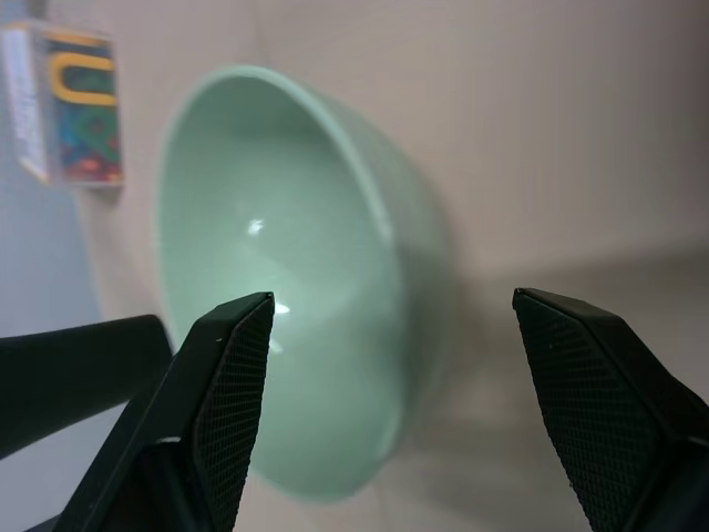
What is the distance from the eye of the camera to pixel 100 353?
32.2 cm

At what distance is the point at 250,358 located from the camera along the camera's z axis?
0.08m

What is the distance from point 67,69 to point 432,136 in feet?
1.04

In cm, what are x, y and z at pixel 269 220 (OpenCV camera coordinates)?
(-3.7, -2.1, 19.3)

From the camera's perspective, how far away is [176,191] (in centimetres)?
17.9

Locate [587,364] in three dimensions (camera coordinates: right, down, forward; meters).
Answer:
(0.039, 0.016, 0.072)

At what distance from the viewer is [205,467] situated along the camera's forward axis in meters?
0.06

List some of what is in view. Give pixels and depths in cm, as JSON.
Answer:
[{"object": "green bowl", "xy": [288, 277], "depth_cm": 19.7}]

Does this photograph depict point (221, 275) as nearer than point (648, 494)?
No

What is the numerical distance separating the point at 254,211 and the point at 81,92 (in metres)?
0.24

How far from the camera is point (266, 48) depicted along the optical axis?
195mm

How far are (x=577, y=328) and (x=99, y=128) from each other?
38.7 cm

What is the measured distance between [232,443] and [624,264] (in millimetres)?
98

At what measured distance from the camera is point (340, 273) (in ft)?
0.57

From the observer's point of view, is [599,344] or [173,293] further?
[173,293]

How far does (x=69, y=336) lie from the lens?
0.31 metres

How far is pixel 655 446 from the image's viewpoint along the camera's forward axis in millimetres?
59

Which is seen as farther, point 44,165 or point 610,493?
point 44,165
